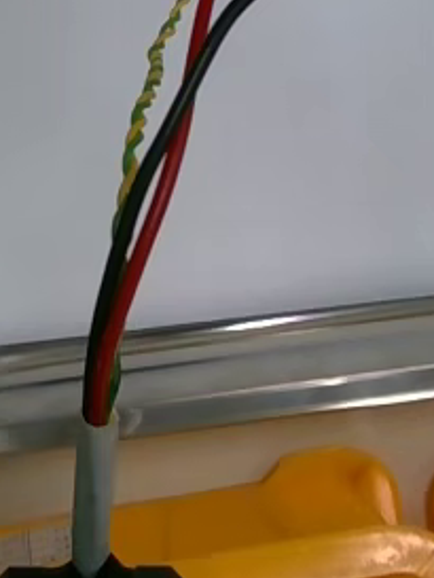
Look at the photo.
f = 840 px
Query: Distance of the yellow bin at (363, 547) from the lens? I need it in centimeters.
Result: around 26.1 cm
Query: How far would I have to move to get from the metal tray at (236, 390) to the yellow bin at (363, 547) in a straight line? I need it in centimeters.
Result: around 6.0 cm
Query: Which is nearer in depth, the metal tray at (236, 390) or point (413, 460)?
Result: the metal tray at (236, 390)
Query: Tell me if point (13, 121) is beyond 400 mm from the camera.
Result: no
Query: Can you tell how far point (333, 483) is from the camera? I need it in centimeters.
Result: around 31.5 cm
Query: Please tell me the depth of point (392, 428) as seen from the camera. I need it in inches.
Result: around 12.9 in
